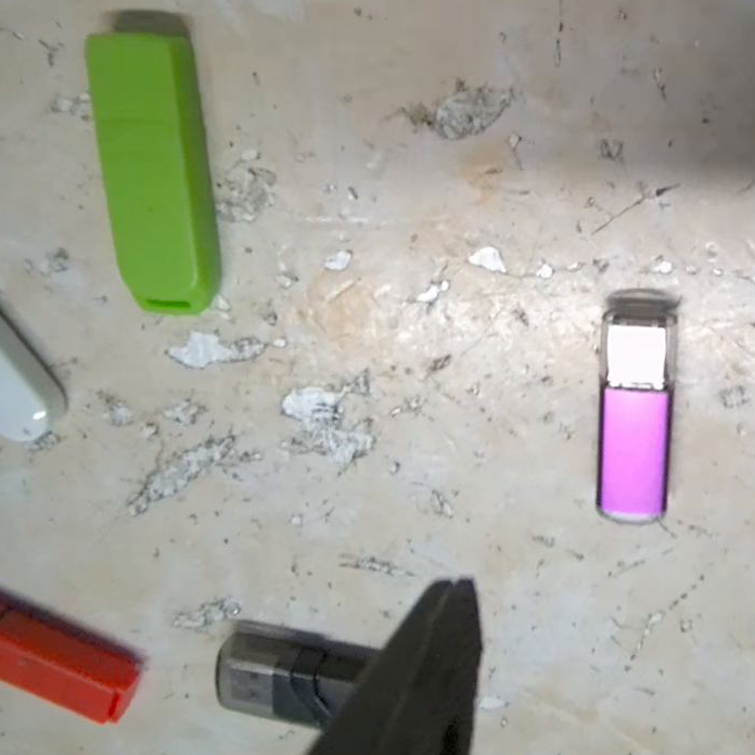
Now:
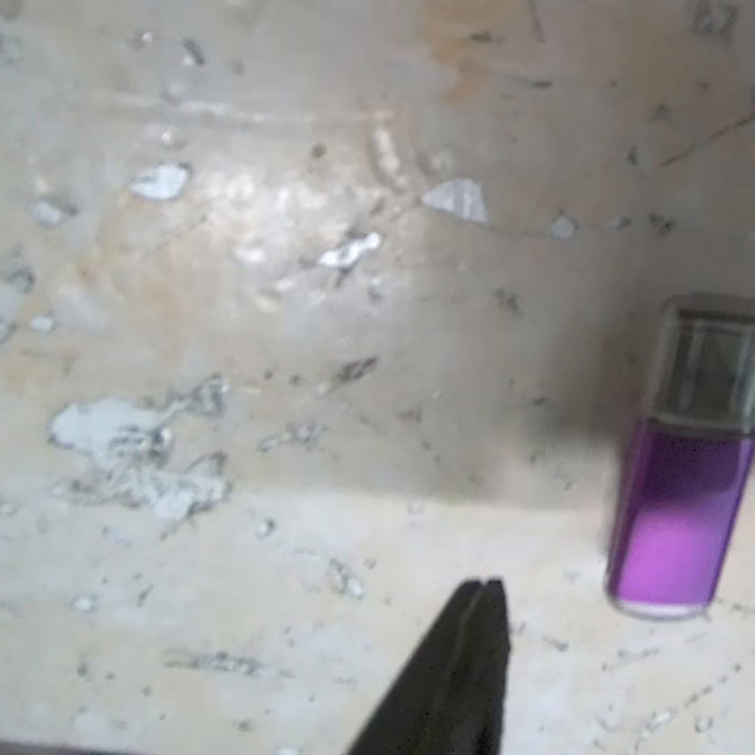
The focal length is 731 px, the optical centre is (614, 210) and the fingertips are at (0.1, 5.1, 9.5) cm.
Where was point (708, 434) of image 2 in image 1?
[642, 395]
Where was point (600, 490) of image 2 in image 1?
[588, 439]
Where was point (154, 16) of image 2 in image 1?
[334, 177]
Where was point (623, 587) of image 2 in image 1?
[606, 507]
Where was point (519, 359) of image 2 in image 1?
[530, 352]
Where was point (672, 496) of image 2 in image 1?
[627, 440]
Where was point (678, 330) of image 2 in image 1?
[617, 330]
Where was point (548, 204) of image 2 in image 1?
[536, 258]
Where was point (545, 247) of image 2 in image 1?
[537, 283]
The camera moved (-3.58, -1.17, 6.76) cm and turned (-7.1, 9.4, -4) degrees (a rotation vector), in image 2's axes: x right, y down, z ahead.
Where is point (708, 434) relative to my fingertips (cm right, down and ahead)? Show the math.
In image 1: (642, 395)
Lens distortion: small
With the camera's turn undone = (642, 395) rotated by (7.1, -9.4, 4) degrees = (513, 299)
Parallax in x = 513 - 708 = -195 px
Pixels from centre = 513 - 614 = -101 px
Depth = (focal length * move right - pixels from centre * move ahead) / parallax = (731 * (-3.58) - (-101) * 6.76) / (-195) = (-2616.98 - (-682.76)) / (-195) = -1934.22 / (-195) = 9.9 cm
Right of the camera ~ 1.3 cm
Down from the camera ~ 2.8 cm
Offset = (right, down, depth) - fingertips = (1.3, 2.8, 9.9) - (0.1, 5.1, 9.5) = (1.2, -2.3, 0.4) cm
Is that point where the fingertips would close? maybe
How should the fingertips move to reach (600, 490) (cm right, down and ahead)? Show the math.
In image 1: (588, 439)
Lens distortion: small
With the camera's turn undone = (588, 439) rotated by (7.1, -9.4, 4) degrees = (456, 340)
Parallax in y = 340 - 490 = -150 px
Pixels from centre = 340 - 210 = 130 px
Depth = (focal length * move down - pixels from centre * move ahead) / parallax = (731 * (-1.17) - 130 * 6.76) / (-150) = (-855.27 - 878.8) / (-150) = -1734.07 / (-150) = 11.6 cm
Right of the camera ~ -0.2 cm
Down from the camera ~ 4.1 cm
Offset = (right, down, depth) - fingertips = (-0.2, 4.1, 11.6) - (0.1, 5.1, 9.5) = (-0.3, -1.0, 2.1) cm
Is that point where the fingertips would close? no
